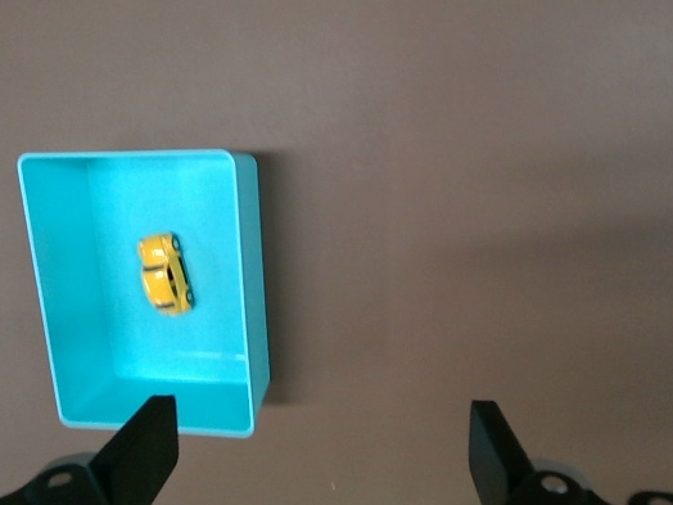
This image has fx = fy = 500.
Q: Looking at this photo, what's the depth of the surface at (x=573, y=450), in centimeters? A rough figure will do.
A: 62
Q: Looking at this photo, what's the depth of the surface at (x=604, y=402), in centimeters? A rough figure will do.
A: 60
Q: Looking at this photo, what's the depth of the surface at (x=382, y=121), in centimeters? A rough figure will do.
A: 56
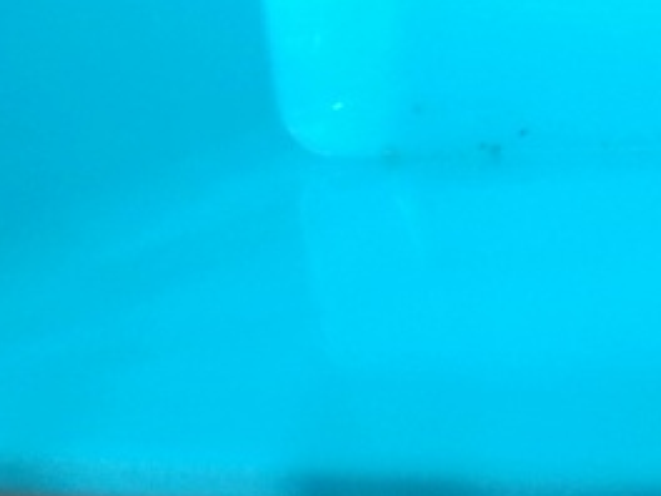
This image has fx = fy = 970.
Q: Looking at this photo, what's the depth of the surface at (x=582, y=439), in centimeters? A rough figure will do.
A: 9
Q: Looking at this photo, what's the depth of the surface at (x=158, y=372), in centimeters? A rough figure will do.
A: 11
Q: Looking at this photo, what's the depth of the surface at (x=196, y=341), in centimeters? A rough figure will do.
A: 11
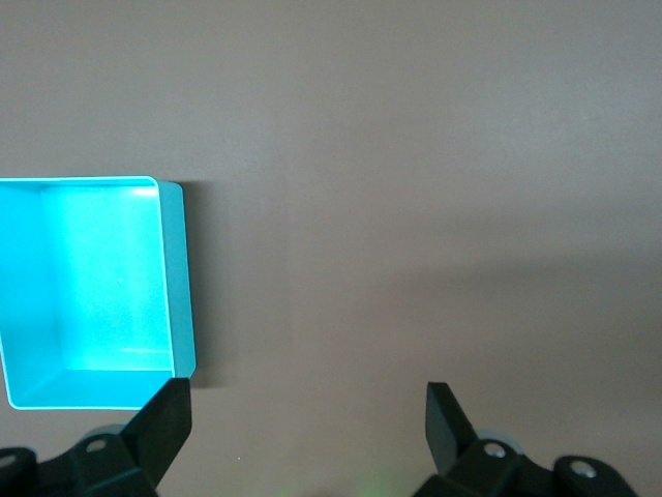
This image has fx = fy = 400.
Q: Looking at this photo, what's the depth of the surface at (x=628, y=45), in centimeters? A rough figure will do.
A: 55
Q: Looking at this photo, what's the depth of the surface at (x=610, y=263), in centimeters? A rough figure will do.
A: 61
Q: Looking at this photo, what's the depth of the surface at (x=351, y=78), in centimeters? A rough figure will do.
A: 57
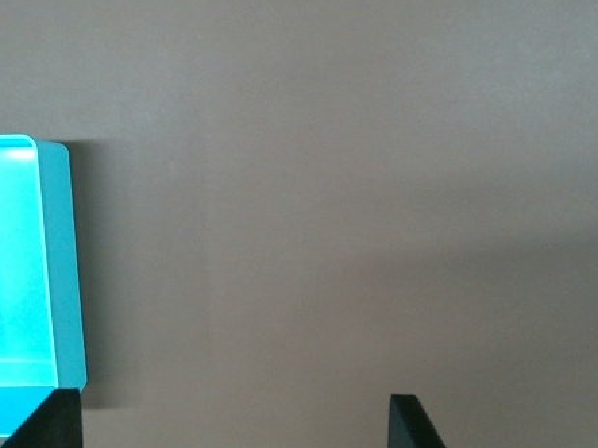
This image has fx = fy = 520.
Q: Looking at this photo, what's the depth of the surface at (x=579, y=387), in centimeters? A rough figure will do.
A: 66
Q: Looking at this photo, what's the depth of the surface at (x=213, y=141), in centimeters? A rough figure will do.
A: 60
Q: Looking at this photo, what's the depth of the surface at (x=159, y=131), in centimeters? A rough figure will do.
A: 59
